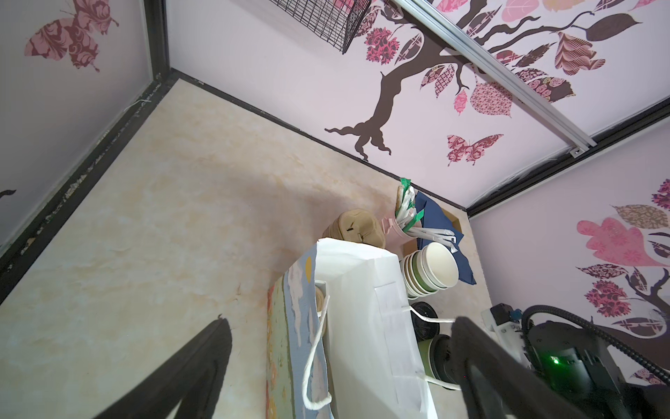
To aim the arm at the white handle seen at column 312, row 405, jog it 22mm left and 159mm down.
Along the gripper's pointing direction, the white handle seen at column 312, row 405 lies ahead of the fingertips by 48mm.
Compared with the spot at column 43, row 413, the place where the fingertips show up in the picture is higher.
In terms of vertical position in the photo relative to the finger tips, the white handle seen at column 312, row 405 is further down.
